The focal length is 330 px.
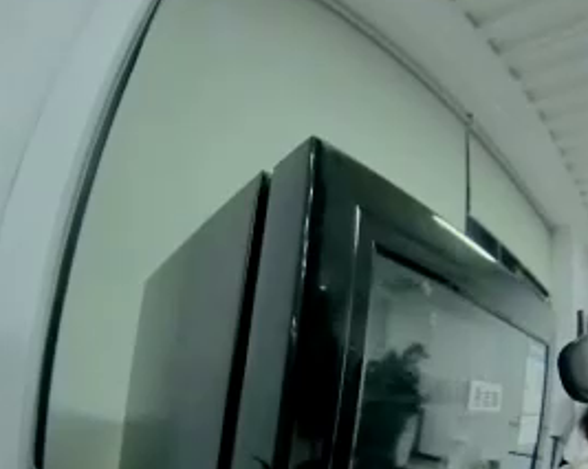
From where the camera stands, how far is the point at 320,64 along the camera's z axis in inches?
55.11

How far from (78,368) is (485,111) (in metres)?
2.504

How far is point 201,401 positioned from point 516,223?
2.831m

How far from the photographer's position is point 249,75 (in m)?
1.165

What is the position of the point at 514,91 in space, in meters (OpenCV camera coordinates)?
(1.410, -1.009, 2.083)

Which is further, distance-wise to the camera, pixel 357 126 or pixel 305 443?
pixel 357 126

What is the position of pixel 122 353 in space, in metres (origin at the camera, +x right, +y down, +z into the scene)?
(-0.412, 0.264, 0.690)

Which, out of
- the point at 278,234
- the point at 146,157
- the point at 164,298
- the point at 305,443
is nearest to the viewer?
the point at 305,443

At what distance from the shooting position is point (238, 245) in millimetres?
190

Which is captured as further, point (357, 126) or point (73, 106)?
point (357, 126)

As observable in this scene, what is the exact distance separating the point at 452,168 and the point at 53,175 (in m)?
1.880

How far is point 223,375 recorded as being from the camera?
14.6 centimetres

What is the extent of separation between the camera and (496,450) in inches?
7.92

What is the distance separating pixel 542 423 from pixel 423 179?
4.927ft

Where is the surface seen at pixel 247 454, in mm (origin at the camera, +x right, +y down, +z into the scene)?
(-18, 89, 115)

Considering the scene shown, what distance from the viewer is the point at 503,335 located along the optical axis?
23.0cm

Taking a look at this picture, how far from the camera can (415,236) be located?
7.04 inches

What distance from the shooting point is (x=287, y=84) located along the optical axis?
1.254m

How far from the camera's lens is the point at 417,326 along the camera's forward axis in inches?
6.55

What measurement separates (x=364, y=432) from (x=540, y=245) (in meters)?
3.371

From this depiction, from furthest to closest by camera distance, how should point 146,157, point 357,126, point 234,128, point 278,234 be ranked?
point 357,126 → point 234,128 → point 146,157 → point 278,234

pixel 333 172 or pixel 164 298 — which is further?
pixel 164 298

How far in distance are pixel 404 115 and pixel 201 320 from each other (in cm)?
171.9
